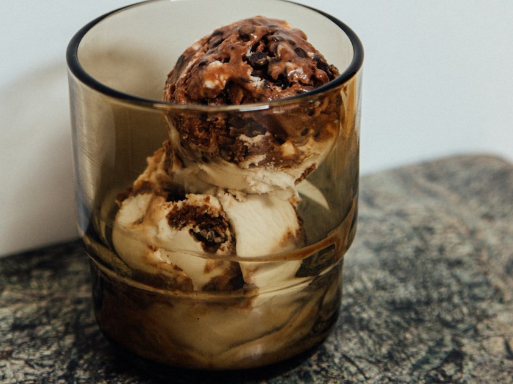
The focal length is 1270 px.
Tell me if the chocolate ice cream scoop at x=253, y=81 would slide into a 9.3 centimeters opening without touching the sides.
(A) Yes
(B) No
Answer:
A
Tell me if the ice cream at x=231, y=201 would slide into a 3 centimeters opening without touching the sides.
(A) Yes
(B) No
Answer:
B
Work out how long the ice cream at x=231, y=201 is.
(A) 9.7 centimeters
(B) 22.1 centimeters
(C) 33.4 centimeters
(D) 14.6 centimeters
Answer:
A
How long is the vanilla ice cream scoop at x=203, y=230 from one end to the other?
(A) 7.8 centimeters
(B) 5.0 centimeters
Answer:
B
